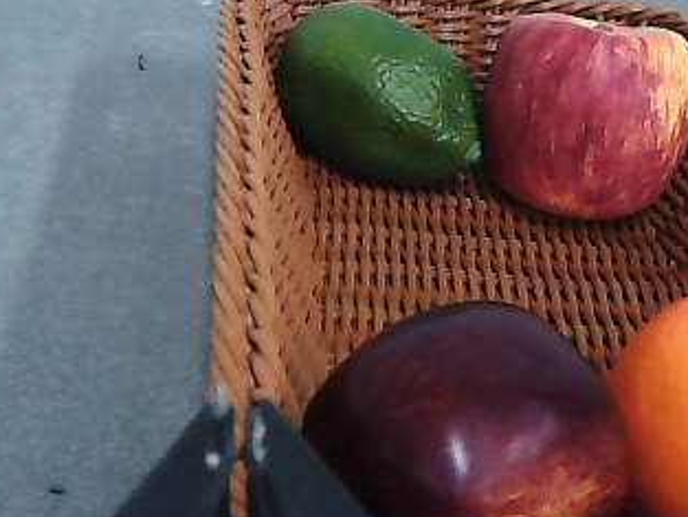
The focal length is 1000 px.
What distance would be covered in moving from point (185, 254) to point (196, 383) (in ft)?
0.207

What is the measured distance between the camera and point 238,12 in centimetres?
35.6

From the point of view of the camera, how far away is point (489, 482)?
0.200 meters

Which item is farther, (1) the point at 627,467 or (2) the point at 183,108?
(2) the point at 183,108

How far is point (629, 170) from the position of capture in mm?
342

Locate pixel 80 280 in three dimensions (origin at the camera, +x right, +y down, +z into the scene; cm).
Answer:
(-8.7, 0.7, 32.5)

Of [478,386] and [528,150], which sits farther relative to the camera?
[528,150]

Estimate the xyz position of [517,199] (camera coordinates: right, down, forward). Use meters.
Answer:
(0.062, -0.022, 0.365)

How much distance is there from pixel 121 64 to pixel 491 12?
6.60 inches

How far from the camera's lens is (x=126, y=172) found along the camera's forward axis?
37.9cm

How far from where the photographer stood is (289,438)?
115 millimetres

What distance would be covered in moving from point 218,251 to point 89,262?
0.343ft

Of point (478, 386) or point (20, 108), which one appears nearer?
point (478, 386)

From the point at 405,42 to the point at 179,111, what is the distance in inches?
4.57

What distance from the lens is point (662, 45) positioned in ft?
1.132

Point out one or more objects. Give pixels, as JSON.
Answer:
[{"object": "brown woven wicker basket", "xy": [308, 245]}]

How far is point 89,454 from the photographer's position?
10.54 inches

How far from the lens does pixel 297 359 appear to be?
26.4 centimetres
